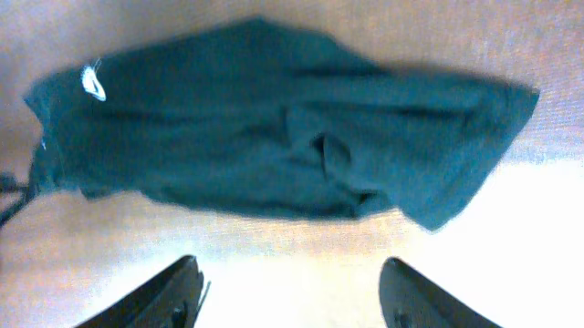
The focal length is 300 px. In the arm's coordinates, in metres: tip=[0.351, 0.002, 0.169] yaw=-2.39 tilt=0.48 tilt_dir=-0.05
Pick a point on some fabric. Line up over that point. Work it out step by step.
Fabric: at (250, 123)
Going straight down, the gripper lands at: (358, 187)
Error right in the image ≈ -0.102 m
Error up in the image ≈ 0.056 m
Image right, in the arm's axes = (cos(yaw), sin(yaw)) = (cos(-2.39), sin(-2.39)) = (-0.731, -0.683)
Image up, in the arm's axes = (-sin(yaw), cos(yaw)) = (0.683, -0.731)
Move = error right × image right + error up × image up = -0.102 × (-0.731, -0.683) + 0.056 × (0.683, -0.731) = (0.113, 0.029) m
Goal = tip + move = (0.351, 0.002) + (0.113, 0.029) = (0.464, 0.031) m
Distance to move = √(0.113² + 0.029²) = 0.117 m
Already lined up (within 0.02 m)? 0.117 ≥ 0.02, so no
